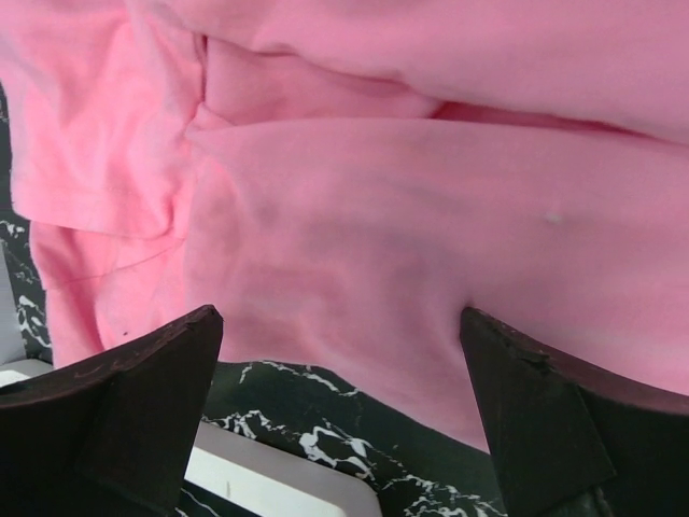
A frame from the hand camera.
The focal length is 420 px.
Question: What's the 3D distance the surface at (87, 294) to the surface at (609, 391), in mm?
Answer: Close to 263 millimetres.

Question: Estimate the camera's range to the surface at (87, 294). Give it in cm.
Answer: I'd estimate 24.5 centimetres.

